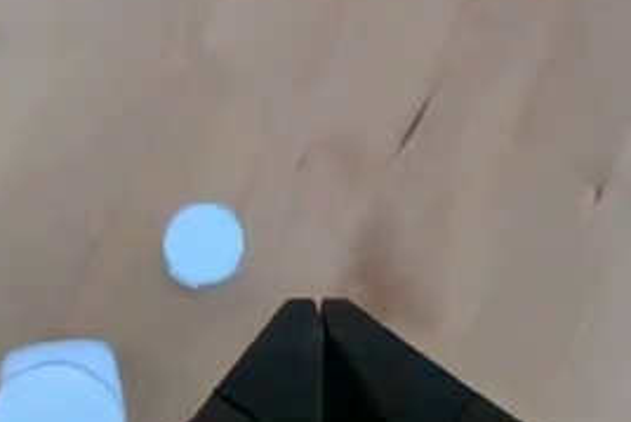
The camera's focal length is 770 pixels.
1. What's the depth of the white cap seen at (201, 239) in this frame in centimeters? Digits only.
25.0
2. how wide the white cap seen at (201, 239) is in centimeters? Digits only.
2.5
